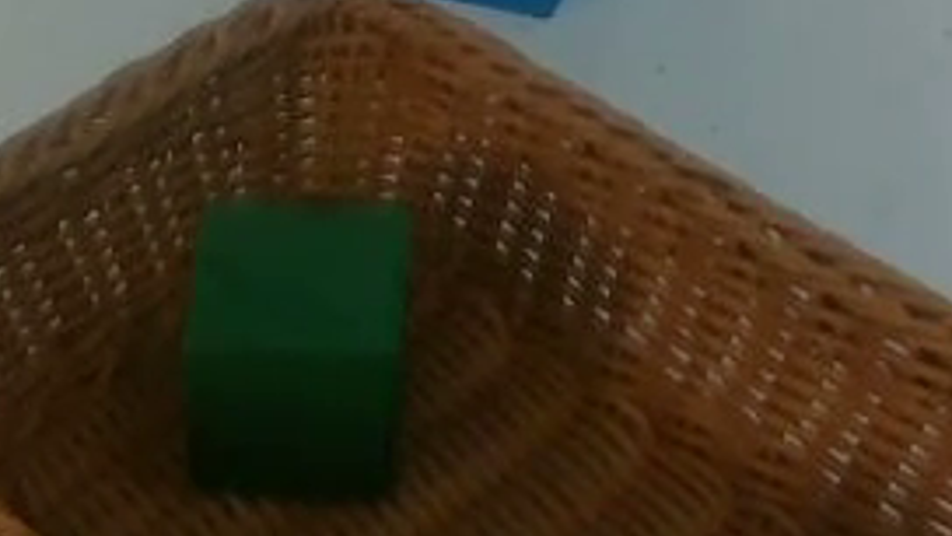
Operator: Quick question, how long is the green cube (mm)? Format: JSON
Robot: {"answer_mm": 68}
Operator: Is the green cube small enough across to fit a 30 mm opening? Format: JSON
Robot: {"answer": false}
